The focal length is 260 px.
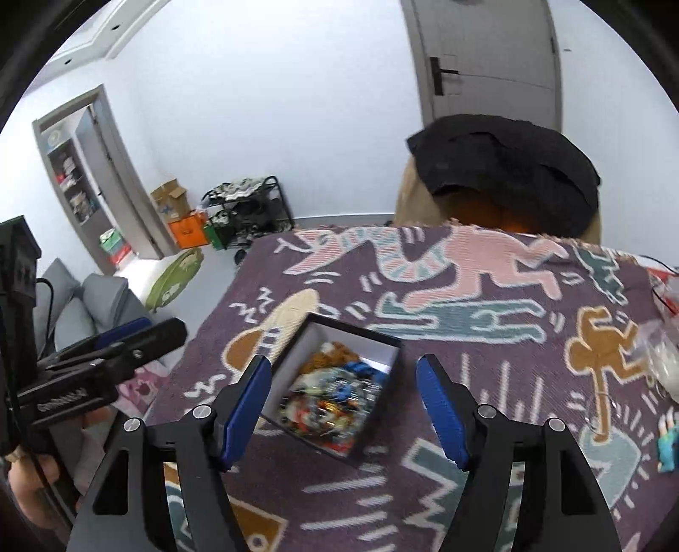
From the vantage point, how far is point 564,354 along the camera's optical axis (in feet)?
0.711

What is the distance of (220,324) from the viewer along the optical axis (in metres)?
0.359

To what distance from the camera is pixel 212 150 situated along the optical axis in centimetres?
161.1

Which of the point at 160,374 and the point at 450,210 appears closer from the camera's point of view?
the point at 450,210

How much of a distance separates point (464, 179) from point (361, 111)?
116.1 cm

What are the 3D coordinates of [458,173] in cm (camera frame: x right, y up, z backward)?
(23.2, 23.9, -45.1)

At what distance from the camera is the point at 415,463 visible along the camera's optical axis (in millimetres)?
191

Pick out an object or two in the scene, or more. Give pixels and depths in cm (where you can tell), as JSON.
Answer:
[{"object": "purple patterned blanket", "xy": [488, 348], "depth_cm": 25.4}, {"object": "clear plastic bag", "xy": [664, 365]}, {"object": "small teal toy", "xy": [666, 446]}]

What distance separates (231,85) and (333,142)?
84.0cm

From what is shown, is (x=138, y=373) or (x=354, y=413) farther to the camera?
(x=138, y=373)

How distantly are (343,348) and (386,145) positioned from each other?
1.478 metres

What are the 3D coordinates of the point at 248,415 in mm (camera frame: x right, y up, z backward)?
(-35, -45, -84)

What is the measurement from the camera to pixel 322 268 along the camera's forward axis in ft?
1.342

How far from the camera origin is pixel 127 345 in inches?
3.91

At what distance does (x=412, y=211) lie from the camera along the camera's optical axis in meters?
0.545

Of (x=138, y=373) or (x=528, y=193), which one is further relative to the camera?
(x=138, y=373)

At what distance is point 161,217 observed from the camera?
2.051 metres

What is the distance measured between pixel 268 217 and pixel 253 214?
134 mm
